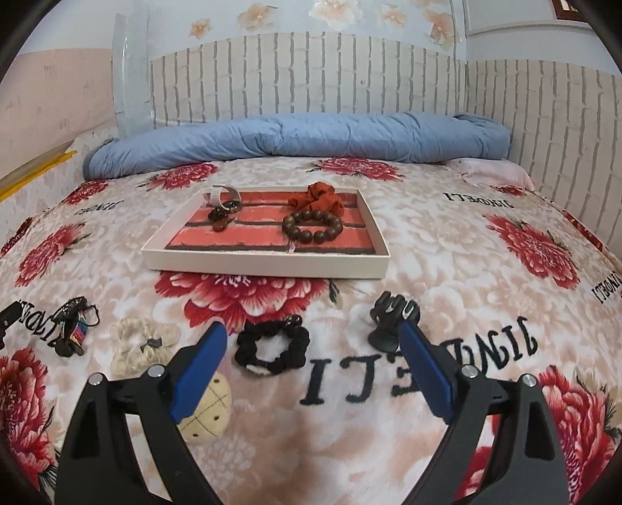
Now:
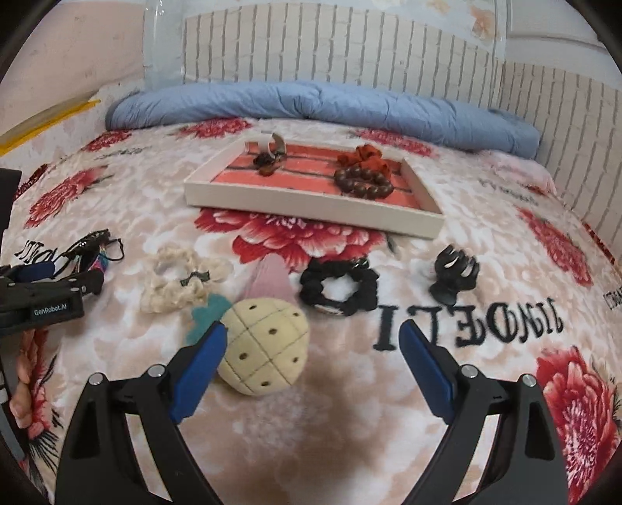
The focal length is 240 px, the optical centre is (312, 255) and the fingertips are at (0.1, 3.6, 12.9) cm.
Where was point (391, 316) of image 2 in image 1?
[322, 371]
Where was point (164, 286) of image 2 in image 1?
[129, 351]
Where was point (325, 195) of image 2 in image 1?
[267, 252]
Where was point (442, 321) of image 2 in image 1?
[379, 369]
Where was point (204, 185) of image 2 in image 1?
[159, 252]
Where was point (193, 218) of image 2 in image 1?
[153, 282]
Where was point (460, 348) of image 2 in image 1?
[396, 397]
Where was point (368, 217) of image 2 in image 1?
[310, 268]
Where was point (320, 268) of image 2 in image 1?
[254, 330]
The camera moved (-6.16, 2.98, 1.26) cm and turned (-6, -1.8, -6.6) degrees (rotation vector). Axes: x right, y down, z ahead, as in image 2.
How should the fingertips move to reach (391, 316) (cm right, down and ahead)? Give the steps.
Same point in image 1: (322, 371)
Lens distortion: too large to triangulate
Depth ≈ 18.8 cm
Right of the camera ≈ 6.6 cm
Down from the camera ≈ 5.2 cm
From the fingertips = (right, down, depth) - fingertips = (6.6, 5.2, 18.8) - (0.1, 3.6, 12.9) = (6.5, 1.6, 5.9) cm
Between the fingers? no
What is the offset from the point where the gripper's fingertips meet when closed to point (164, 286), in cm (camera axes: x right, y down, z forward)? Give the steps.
Same point in image 1: (129, 351)
Lens distortion: too large to triangulate
Depth ≈ 17.5 cm
Right of the camera ≈ -12.5 cm
Down from the camera ≈ 2.7 cm
From the fingertips = (right, down, depth) - fingertips = (-12.5, 2.7, 17.5) - (0.1, 3.6, 12.9) = (-12.6, -0.9, 4.6) cm
Between the fingers? no
